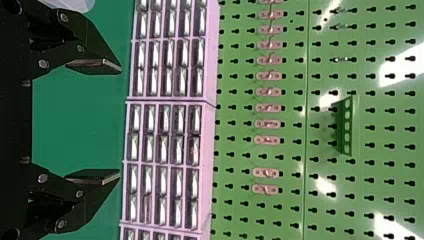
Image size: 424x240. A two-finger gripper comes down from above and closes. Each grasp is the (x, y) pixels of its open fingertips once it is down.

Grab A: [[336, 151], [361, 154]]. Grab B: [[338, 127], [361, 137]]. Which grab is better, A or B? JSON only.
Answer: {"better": "B", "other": "off_balance"}

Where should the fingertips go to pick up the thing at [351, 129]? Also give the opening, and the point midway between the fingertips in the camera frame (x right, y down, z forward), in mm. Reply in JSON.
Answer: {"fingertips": [[337, 133], [363, 145]], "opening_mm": 72, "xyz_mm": [373, 47, 582]}

